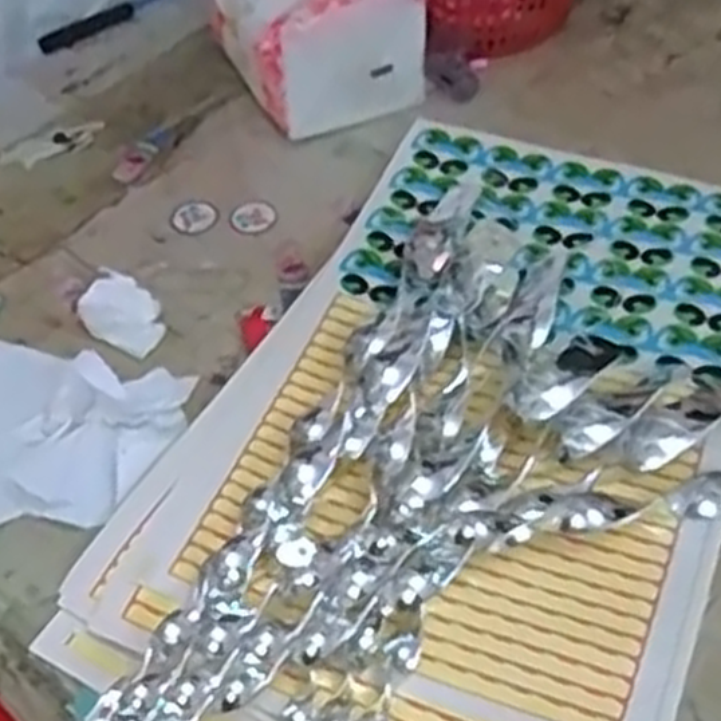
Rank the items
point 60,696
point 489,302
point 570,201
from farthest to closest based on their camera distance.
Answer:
point 570,201 > point 489,302 > point 60,696

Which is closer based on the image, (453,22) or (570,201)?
(570,201)

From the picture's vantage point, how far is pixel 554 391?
47.2 centimetres

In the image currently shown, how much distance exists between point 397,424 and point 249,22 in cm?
28.9

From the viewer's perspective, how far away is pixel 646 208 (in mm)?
585

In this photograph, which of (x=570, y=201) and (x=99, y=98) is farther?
(x=99, y=98)

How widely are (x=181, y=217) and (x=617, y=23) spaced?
0.323 metres

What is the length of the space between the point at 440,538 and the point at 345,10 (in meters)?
0.335

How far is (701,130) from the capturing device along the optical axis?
2.135 feet

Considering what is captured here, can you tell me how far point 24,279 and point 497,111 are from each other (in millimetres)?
306

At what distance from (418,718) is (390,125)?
1.286ft

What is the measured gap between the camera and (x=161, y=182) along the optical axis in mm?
650

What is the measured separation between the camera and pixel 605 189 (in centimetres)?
59.8

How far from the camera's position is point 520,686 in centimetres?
41.3

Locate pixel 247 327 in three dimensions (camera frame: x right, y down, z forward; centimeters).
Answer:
(-5.9, -1.7, 56.1)

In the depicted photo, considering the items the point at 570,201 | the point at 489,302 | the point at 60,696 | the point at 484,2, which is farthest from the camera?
the point at 484,2

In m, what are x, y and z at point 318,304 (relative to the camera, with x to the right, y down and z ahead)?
(-0.022, -0.029, 0.557)

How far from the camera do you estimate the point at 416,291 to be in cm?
54.2

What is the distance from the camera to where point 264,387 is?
521 mm

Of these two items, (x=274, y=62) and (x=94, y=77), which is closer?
(x=274, y=62)

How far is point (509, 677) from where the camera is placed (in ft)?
1.365

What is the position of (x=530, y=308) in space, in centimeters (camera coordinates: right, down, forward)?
(8.3, -2.5, 53.5)

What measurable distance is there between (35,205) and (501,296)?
0.953 ft
